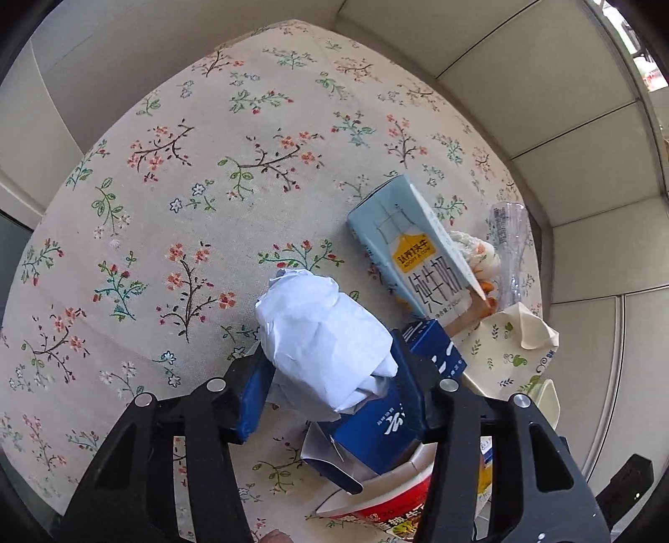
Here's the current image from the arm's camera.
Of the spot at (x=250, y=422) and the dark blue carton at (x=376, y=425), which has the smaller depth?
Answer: The spot at (x=250, y=422).
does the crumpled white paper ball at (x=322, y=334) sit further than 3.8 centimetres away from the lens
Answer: Yes.
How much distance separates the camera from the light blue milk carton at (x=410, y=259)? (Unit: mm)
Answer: 170 millimetres.
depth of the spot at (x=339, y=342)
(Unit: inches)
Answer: 3.5 inches.
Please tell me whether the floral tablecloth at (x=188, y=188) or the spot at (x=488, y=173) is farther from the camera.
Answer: The spot at (x=488, y=173).
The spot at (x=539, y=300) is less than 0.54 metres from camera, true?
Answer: Yes.
